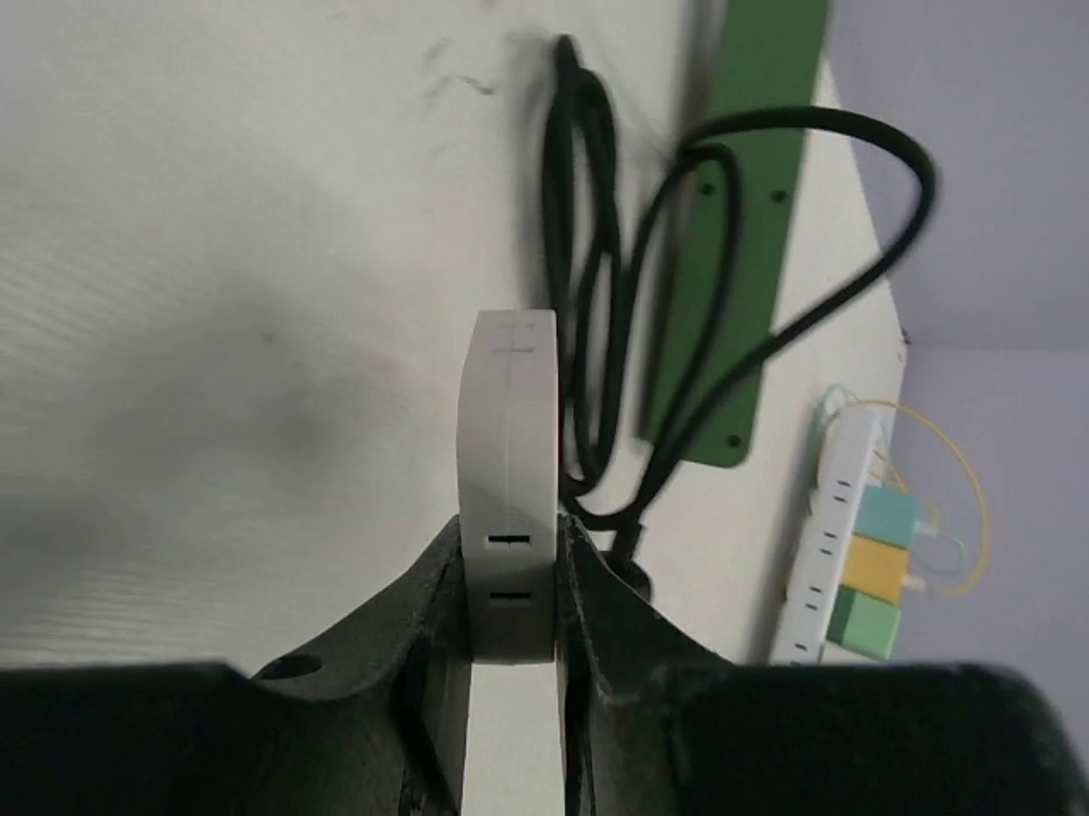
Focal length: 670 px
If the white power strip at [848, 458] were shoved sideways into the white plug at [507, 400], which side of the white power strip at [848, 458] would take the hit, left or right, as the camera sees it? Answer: Left.
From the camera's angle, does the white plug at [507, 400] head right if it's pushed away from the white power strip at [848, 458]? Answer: No.
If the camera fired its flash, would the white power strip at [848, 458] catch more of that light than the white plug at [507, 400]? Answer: No.
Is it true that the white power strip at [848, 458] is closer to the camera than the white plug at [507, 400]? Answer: No.
